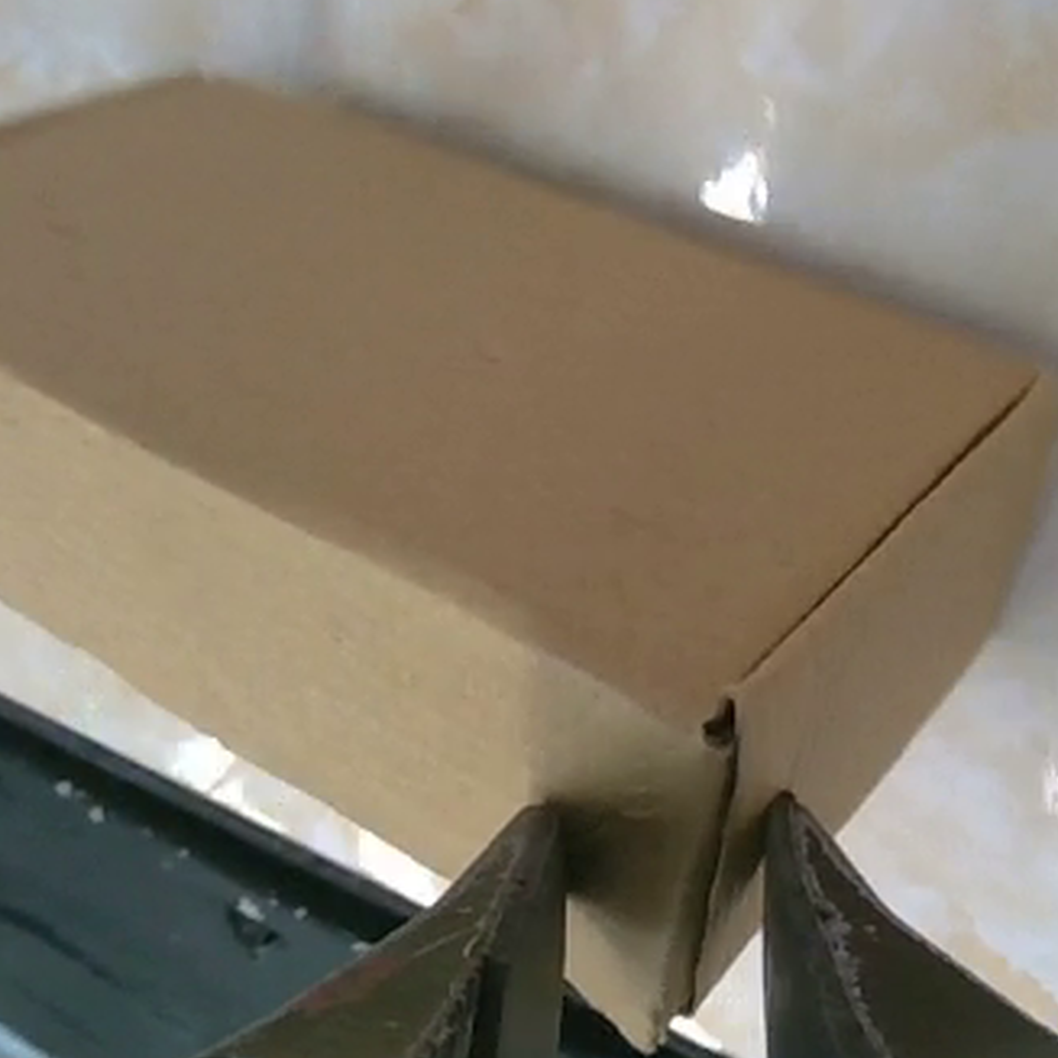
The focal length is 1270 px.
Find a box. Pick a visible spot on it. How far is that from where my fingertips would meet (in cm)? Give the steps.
Where the fingertips would meet: at (663, 830), depth ≈ 14.9 cm
Box: at (477, 486), depth ≈ 15.2 cm
Forward = object depth − fingertip depth = 15.2 − 14.9 = 0.3 cm
Right of the fingertips ≈ -2.2 cm
Down from the fingertips ≈ -4.1 cm
Straight-line distance = √(forward² + right² + down²) = √(0.3² + (-2.2)² + (-4.1)²) = 4.7 cm
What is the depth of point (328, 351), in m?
0.171
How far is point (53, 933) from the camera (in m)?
0.410
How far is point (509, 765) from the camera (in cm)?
14.5
